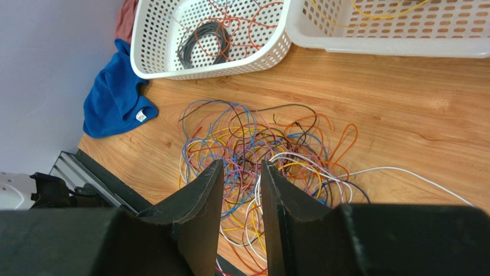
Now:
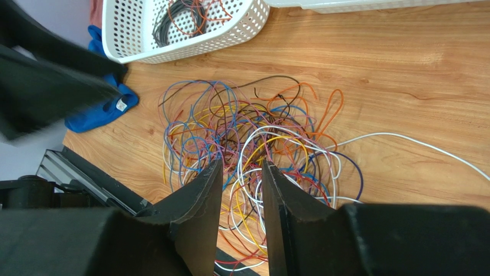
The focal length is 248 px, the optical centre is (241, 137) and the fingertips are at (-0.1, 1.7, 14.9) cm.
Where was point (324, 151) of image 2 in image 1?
[337, 180]
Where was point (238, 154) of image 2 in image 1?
[256, 175]
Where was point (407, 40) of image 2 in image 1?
[417, 84]
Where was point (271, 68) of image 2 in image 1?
[289, 96]
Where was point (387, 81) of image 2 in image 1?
[397, 119]
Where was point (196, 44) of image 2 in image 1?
[222, 69]
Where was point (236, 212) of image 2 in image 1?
[249, 229]
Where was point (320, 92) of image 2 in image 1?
[335, 124]
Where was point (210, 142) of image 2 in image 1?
[227, 160]
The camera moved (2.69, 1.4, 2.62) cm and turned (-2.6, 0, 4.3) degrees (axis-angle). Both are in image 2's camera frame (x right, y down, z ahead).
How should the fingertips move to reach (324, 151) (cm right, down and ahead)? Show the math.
Same point in image 1: (337, 180)
Lens distortion: small
With the camera's turn undone = (337, 180) rotated by (2.6, 0, -4.3) degrees = (339, 161)
Shift in x = 339 - 324 = 15 px
Pixels from centre = 339 - 241 = 98 px
Depth = (focal length × move right - pixels from centre × move ahead) / shift = (248 × 2.69 - 98 × 2.62) / 15 = (667.12 - 256.76) / 15 = 410.36 / 15 = 27.4 cm
Right of the camera = (x - centre x) × depth / focal length = (324 - 241) × 27.4 / 248 = 9.2 cm
Down from the camera = (y - centre y) × depth / focal length = (151 - 137) × 27.4 / 248 = 1.5 cm
From the fingertips = (right, down, depth) - fingertips = (9.2, 1.5, 27.4) - (-0.1, 1.7, 14.9) = (9.3, -0.2, 12.5) cm
Would closing now pinch that exact spot? no
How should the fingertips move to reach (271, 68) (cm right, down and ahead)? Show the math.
Same point in image 1: (289, 96)
Lens distortion: small
With the camera's turn undone = (289, 96) rotated by (2.6, 0, -4.3) degrees = (286, 81)
Shift in x = 286 - 271 = 15 px
Pixels from centre = 286 - 241 = 45 px
Depth = (focal length × move right - pixels from centre × move ahead) / shift = (248 × 2.69 - 45 × 2.62) / 15 = (667.12 - 117.9) / 15 = 549.22 / 15 = 36.6 cm
Right of the camera = (x - centre x) × depth / focal length = (271 - 241) × 36.6 / 248 = 4.4 cm
Down from the camera = (y - centre y) × depth / focal length = (68 - 137) × 36.6 / 248 = -10.2 cm
From the fingertips = (right, down, depth) - fingertips = (4.4, -10.2, 36.6) - (-0.1, 1.7, 14.9) = (4.5, -11.9, 21.7) cm
Would closing now pinch that exact spot? no
